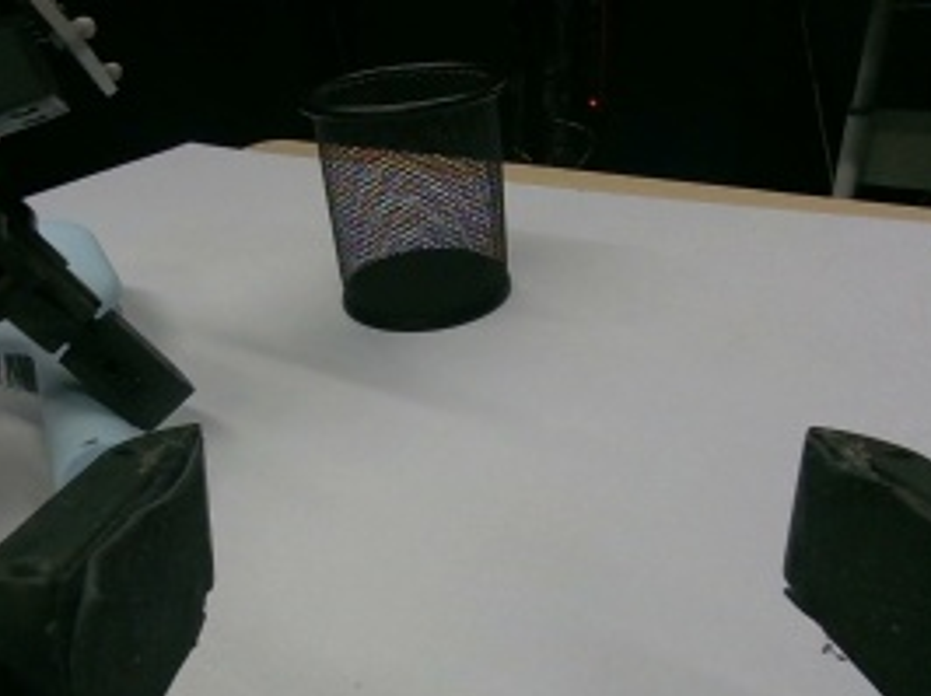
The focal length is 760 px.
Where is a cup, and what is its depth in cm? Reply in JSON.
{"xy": [418, 194], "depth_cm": 31.1}
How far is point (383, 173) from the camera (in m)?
0.306
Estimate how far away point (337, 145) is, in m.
0.309
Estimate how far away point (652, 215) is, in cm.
43.4
